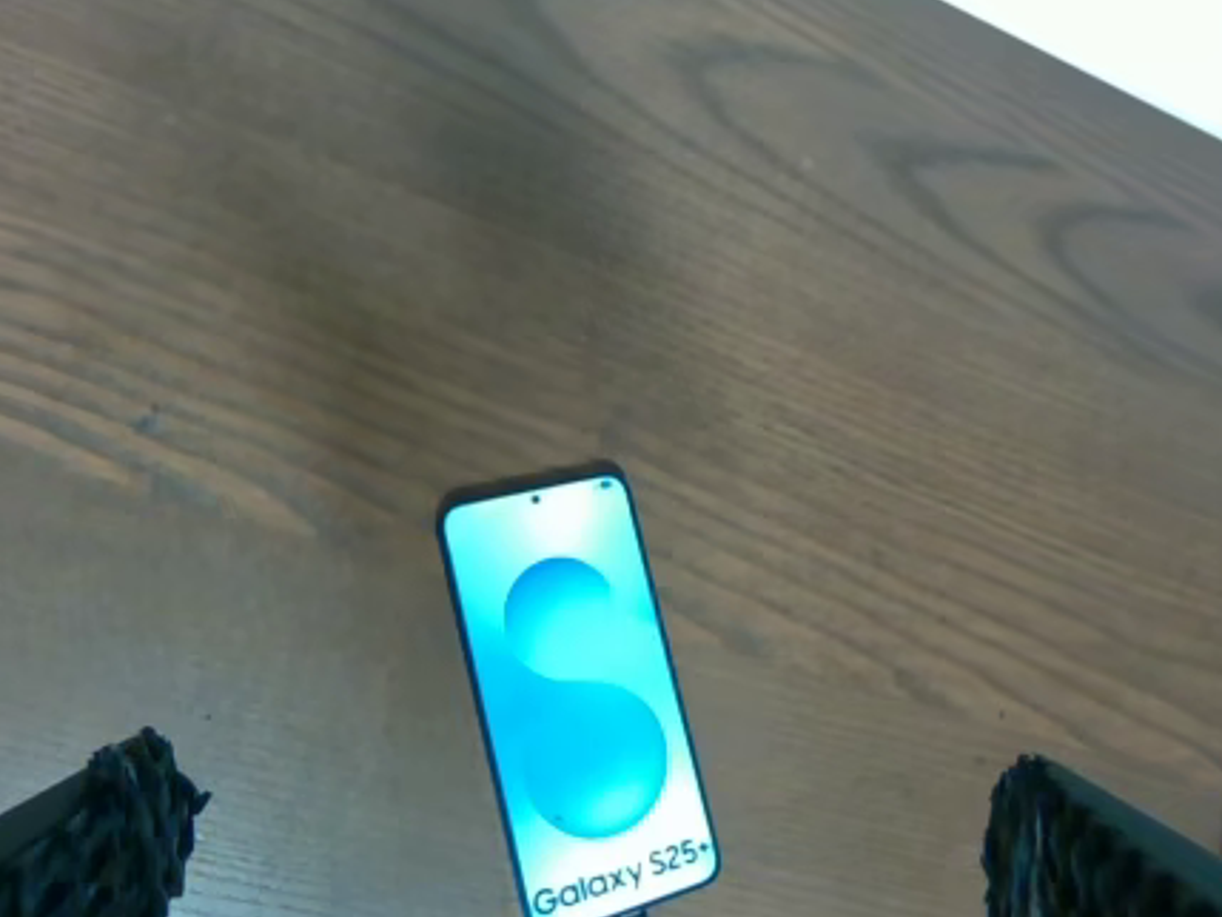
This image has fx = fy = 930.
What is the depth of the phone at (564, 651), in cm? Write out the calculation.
Physical span ≈ 16.2 cm
Edge pixels: (521, 476), (628, 910)
Apparent span = √((628 - 521)² + (910 - 476)²) = 447 px
Depth = focal length · physical span / apparent span = 930 · 16.2 / 447 = 33.7 cm
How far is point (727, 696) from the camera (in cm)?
36.3
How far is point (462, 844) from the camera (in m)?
0.322
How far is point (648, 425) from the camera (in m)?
0.374
